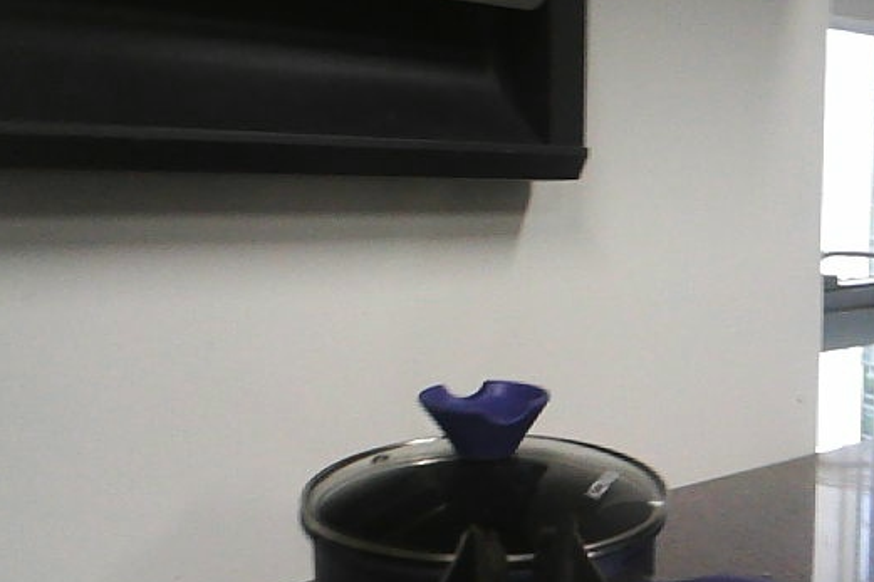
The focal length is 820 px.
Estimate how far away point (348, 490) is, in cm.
37.4
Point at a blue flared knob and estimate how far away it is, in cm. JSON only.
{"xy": [489, 421], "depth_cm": 36.0}
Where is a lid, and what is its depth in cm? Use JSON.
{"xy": [403, 500], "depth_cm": 35.6}
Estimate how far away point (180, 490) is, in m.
0.565
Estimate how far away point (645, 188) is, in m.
0.750
